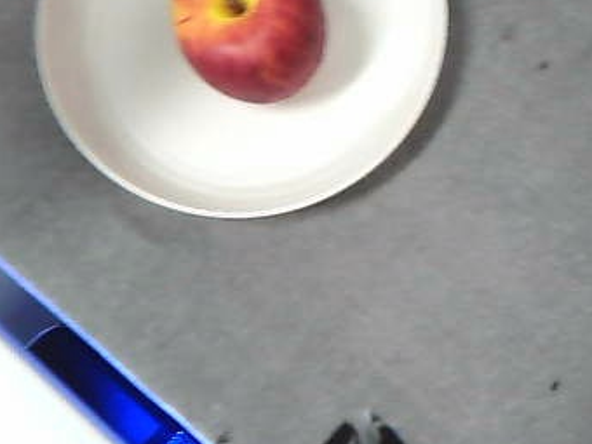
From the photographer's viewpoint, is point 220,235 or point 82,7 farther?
point 82,7

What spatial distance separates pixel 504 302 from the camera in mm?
379

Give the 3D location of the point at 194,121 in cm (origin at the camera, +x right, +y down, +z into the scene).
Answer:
(-5.1, -5.1, 41.1)

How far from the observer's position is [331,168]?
39.4cm

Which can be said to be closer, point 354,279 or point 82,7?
point 354,279

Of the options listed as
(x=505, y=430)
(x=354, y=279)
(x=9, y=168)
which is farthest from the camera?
(x=9, y=168)

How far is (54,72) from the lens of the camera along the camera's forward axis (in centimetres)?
41.0

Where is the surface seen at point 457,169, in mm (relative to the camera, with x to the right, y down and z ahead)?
(82, -27, 398)

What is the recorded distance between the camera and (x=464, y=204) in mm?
393

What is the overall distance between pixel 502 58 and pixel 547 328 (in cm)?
14.3

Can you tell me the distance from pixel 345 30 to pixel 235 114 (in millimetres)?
72

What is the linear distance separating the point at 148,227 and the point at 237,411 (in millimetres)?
103

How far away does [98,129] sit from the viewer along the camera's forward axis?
406 mm

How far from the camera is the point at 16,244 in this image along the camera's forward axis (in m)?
0.41

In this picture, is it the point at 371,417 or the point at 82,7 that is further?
the point at 82,7

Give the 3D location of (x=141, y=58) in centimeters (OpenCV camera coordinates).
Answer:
(-7.8, -8.3, 42.3)

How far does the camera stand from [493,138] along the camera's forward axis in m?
0.40

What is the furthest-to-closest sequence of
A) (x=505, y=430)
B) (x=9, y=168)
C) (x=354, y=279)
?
1. (x=9, y=168)
2. (x=354, y=279)
3. (x=505, y=430)

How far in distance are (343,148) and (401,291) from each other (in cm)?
7.7

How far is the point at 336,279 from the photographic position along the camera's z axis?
0.39 meters

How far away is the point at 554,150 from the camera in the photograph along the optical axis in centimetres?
39.5

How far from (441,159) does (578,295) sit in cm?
9.7

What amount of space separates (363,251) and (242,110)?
9.5 cm
